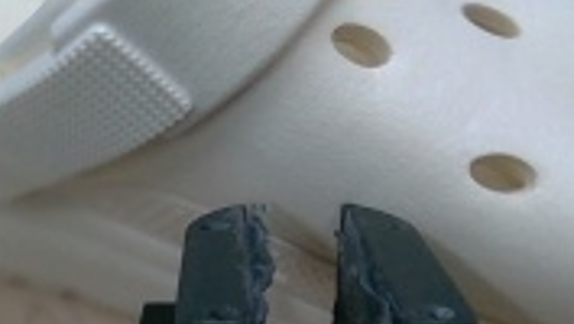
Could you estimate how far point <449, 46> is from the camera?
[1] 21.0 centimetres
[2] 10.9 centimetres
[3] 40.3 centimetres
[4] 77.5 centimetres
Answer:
2
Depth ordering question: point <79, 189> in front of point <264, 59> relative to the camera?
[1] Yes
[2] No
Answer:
2
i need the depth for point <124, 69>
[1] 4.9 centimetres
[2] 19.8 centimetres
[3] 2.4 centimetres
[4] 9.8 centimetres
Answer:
4
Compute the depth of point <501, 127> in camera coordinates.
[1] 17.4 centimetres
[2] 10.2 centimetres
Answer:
2
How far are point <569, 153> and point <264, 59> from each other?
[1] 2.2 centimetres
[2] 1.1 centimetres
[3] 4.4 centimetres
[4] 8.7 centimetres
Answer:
3
